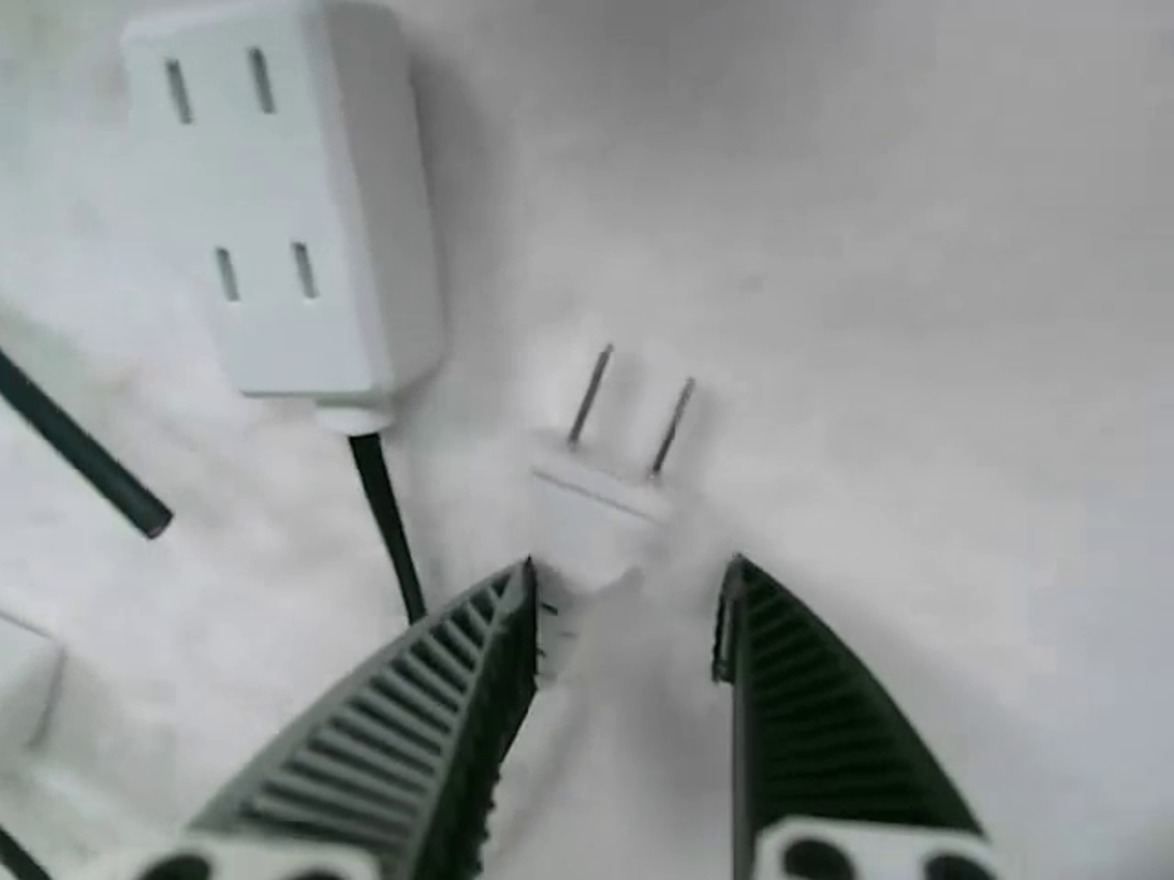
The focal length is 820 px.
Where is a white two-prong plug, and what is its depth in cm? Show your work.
Pixel: (606, 512)
Endpoints: (532, 508), (667, 528)
Apparent span = sqrt((667 - 532)^2 + (528 - 508)^2) = 136 px
Actual span: about 2.0 cm
Distance from the camera = focal length * actual span / apparent span = 820 * 2.0 / 136 = 12.1 cm
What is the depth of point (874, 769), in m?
0.09
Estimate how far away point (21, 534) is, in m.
0.16
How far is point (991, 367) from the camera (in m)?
0.11
